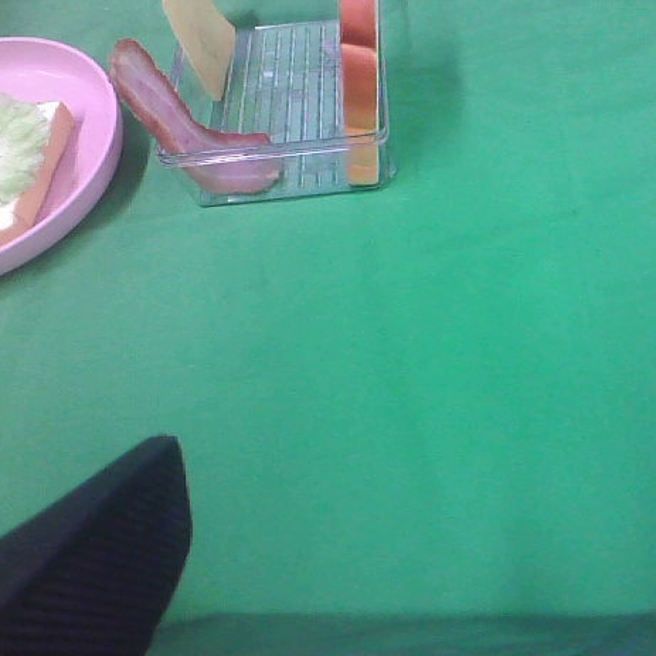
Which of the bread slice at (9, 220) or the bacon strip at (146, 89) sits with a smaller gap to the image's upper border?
the bacon strip

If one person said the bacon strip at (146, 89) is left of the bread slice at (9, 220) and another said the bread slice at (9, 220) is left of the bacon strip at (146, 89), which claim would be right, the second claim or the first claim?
the second claim

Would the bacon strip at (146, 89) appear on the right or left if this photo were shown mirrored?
right

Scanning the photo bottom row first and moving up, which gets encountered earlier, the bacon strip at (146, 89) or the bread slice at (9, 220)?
the bread slice

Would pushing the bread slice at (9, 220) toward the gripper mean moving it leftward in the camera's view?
no

